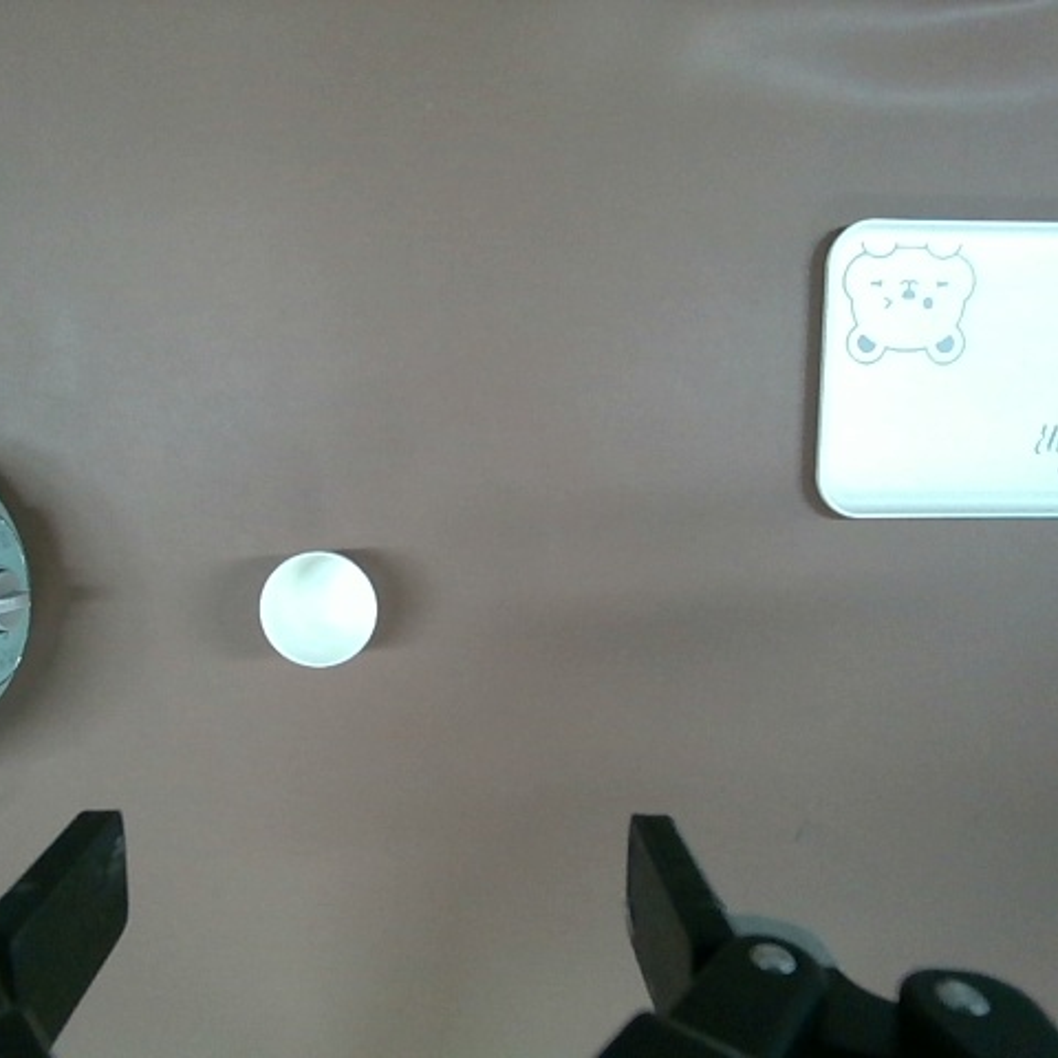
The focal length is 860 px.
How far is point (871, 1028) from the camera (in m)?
0.099
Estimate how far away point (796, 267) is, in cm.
63.7
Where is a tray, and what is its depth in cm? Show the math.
Pixel: (988, 366)
Edge pixels: (970, 221), (970, 516)
Apparent span = 516 - 221 = 295 px
True span ≈ 22.3 cm
Distance = focal length · true span / apparent span = 860 · 22.3 / 295 = 65.0 cm
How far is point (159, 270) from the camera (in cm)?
61.5
